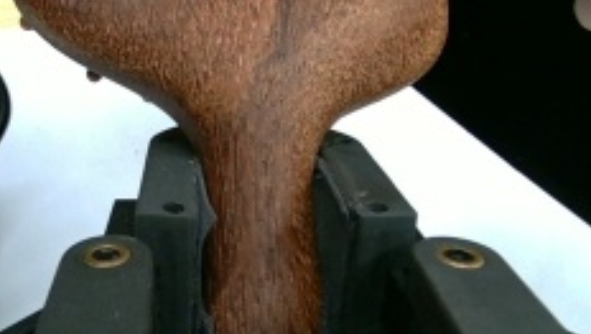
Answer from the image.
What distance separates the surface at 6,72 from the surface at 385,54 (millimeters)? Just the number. 326
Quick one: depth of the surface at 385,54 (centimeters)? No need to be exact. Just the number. 9
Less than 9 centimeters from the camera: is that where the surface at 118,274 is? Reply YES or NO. YES.
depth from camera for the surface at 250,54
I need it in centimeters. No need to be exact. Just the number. 8
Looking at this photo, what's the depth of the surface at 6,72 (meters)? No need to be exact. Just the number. 0.34
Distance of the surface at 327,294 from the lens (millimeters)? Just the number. 79
